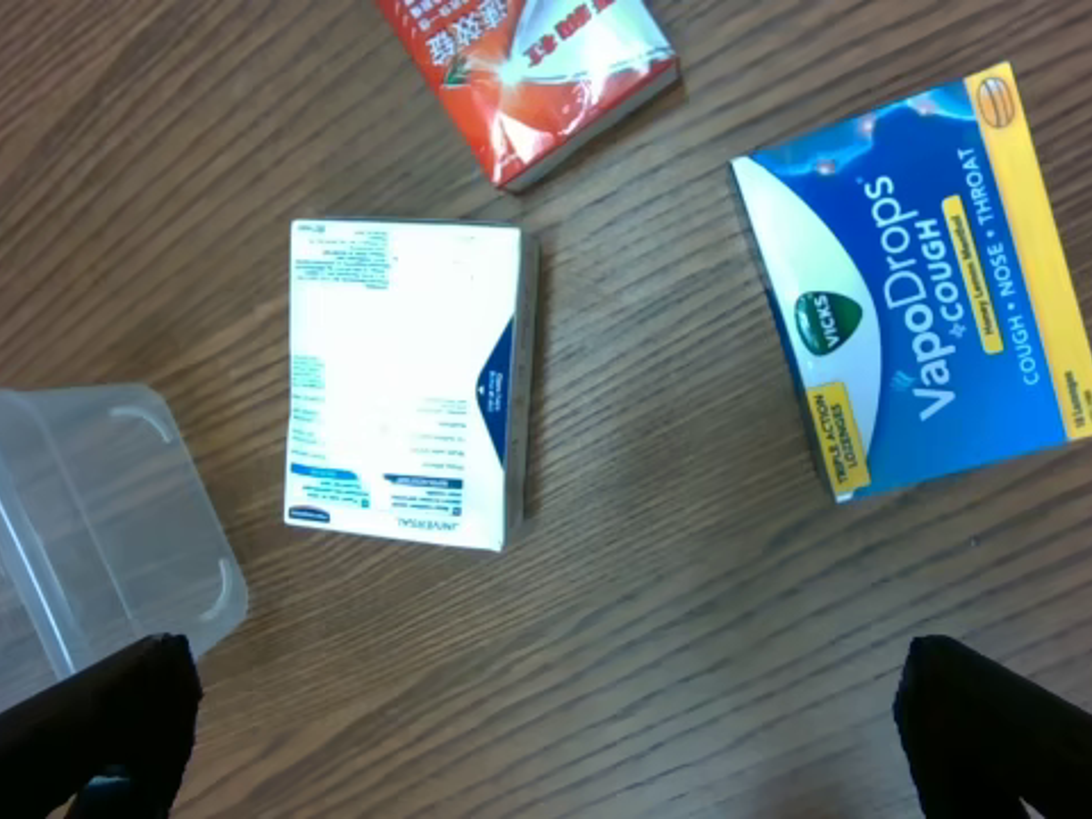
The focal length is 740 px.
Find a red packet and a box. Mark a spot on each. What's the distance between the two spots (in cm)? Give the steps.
Red packet: at (540, 67), depth ≈ 23.2 cm
Box: at (920, 292), depth ≈ 21.8 cm
Offset across the image ≈ 13.4 cm
Depth offset = 23.2 − 21.8 = 1.4 cm
Distance = √(offset across the image² + depth offset²) = √(13.4² + 1.4²) = 13.5 cm
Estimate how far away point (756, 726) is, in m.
0.275
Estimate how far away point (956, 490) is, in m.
0.250
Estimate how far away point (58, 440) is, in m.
0.247
